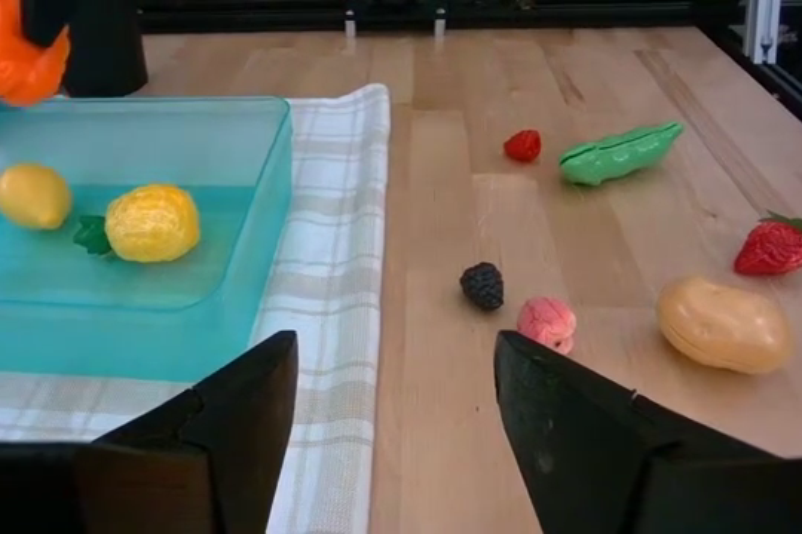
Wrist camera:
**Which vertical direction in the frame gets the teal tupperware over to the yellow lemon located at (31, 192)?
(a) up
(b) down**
(a) up

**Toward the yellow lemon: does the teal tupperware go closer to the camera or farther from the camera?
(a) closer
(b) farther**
(b) farther

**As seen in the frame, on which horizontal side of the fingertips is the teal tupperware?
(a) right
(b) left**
(b) left

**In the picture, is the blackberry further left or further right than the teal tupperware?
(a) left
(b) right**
(b) right

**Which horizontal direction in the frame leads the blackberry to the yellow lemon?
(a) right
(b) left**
(b) left

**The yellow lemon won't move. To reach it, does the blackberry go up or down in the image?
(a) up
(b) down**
(a) up

